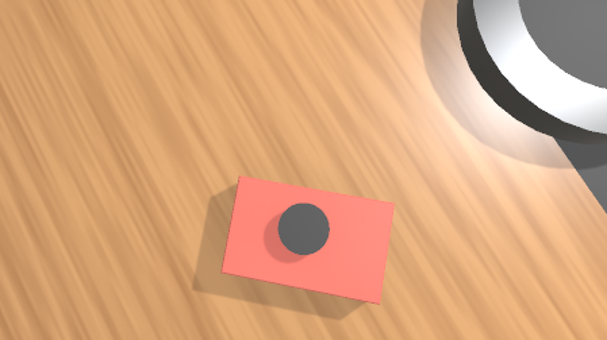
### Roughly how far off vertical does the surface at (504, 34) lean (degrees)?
90

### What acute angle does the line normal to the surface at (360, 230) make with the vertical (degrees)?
0

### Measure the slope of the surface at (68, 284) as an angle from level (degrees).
0

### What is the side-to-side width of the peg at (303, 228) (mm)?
19

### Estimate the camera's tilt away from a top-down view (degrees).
5

